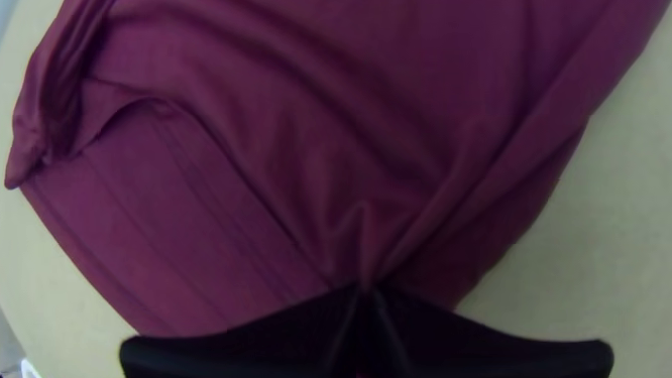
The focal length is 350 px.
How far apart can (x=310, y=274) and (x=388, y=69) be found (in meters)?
0.09

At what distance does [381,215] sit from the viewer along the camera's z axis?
127 millimetres

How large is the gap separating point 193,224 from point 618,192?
0.611 ft

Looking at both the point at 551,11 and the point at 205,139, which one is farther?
the point at 205,139

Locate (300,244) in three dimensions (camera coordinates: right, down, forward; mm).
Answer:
(-15, 22, 139)

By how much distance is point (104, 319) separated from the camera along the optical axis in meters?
0.19

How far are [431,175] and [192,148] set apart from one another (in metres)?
0.11

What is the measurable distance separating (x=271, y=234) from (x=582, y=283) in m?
0.13

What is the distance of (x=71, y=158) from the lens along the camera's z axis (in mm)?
179

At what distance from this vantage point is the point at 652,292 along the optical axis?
0.10 metres

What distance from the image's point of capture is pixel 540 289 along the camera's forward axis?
116mm

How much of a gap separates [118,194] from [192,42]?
90 millimetres

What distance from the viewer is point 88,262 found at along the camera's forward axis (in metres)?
0.18

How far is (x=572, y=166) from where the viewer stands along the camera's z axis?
11.2 centimetres

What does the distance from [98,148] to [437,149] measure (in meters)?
0.18

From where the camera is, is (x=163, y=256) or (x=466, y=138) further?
(x=163, y=256)

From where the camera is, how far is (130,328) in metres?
0.18

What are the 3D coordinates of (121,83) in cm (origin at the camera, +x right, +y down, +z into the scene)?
(-12.3, -6.0, 16.5)

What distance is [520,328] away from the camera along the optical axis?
0.389 feet

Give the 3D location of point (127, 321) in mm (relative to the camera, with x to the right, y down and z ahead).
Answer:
(-128, 78, 172)

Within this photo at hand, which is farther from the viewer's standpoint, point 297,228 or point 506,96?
point 297,228
